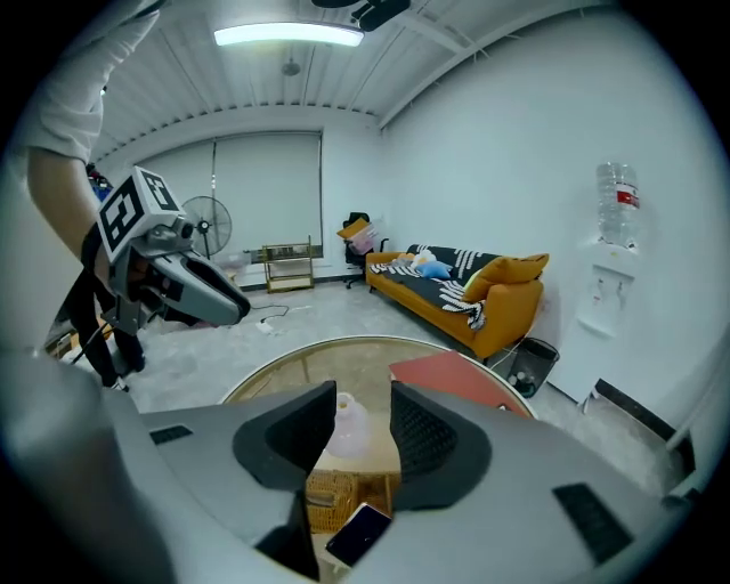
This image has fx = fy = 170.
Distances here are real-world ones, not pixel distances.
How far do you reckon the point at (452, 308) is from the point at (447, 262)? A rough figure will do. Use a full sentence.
distance from the point at (452, 308) to the point at (447, 262) is roughly 876 mm
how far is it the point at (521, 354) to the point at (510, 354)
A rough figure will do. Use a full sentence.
The point at (510, 354) lies at a distance from the point at (521, 354) of about 175 mm.
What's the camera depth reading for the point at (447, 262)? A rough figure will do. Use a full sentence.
The camera's distance to the point at (447, 262) comes out to 1653 mm.
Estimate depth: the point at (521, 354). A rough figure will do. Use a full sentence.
From the lens, the point at (521, 354) is about 730 mm away.
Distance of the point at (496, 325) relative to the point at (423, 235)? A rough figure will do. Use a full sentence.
The point at (423, 235) and the point at (496, 325) sit about 1573 mm from each other.
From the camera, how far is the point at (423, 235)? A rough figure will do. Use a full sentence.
The camera's distance to the point at (423, 235) comes out to 2033 mm.
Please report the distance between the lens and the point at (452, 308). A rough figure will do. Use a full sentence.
From where the picture was taken, the point at (452, 308) is about 950 mm away.
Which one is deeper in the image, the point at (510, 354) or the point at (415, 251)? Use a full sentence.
Between the point at (510, 354) and the point at (415, 251), the one that lies farther from the camera is the point at (415, 251).
